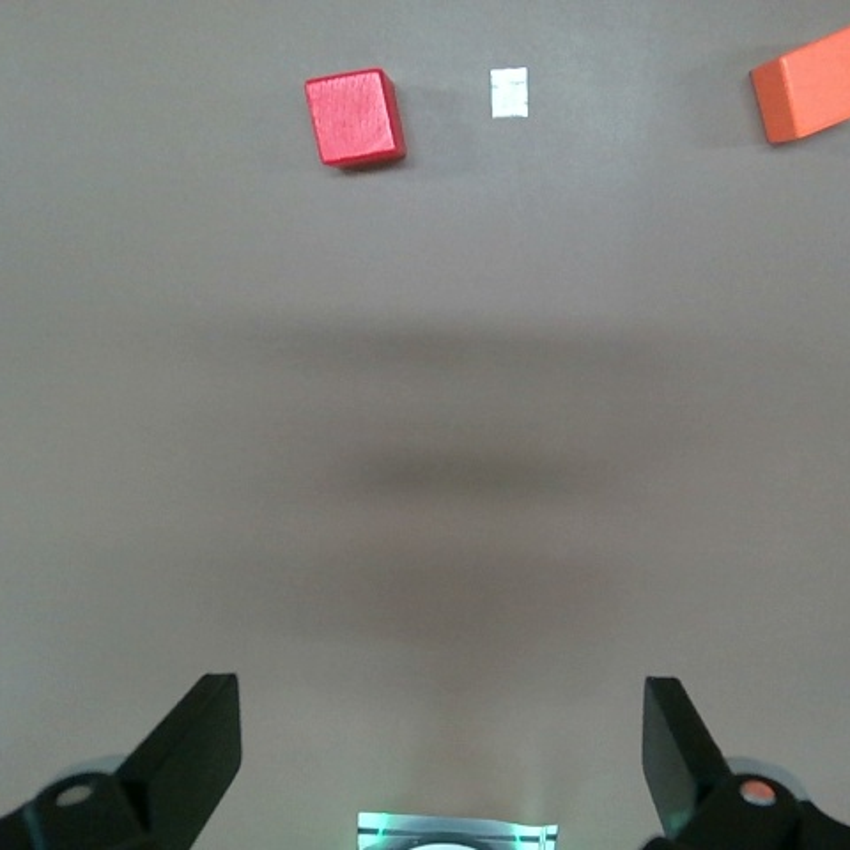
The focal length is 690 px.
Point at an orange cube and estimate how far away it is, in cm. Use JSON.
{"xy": [813, 85], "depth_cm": 41.3}
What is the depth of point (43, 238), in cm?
48.7
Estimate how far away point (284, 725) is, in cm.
63.1
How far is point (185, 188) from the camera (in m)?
0.477
